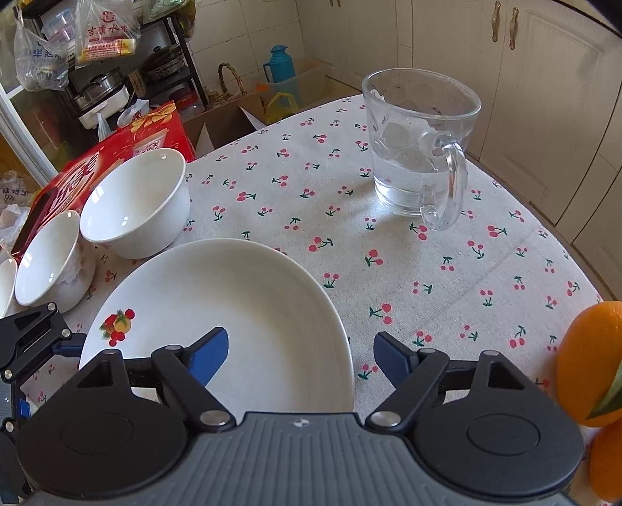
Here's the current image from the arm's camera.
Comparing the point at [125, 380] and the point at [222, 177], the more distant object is the point at [222, 177].
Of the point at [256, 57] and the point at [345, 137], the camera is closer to the point at [345, 137].
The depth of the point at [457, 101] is 15.2 centimetres.
